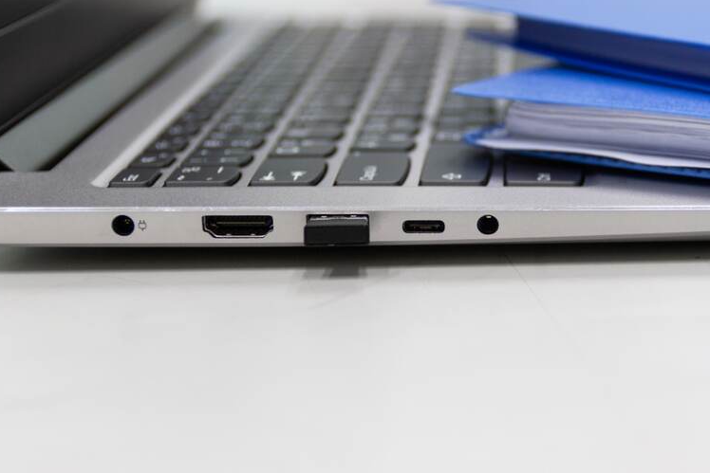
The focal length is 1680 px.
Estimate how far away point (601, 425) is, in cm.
30.7
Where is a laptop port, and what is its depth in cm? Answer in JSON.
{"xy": [238, 226], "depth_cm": 35.4}
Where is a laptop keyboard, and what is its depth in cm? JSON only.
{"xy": [342, 115], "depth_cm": 41.3}
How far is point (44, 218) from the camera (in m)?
0.352
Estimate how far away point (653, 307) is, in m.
0.343
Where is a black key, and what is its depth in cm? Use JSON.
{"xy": [540, 173], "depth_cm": 36.9}
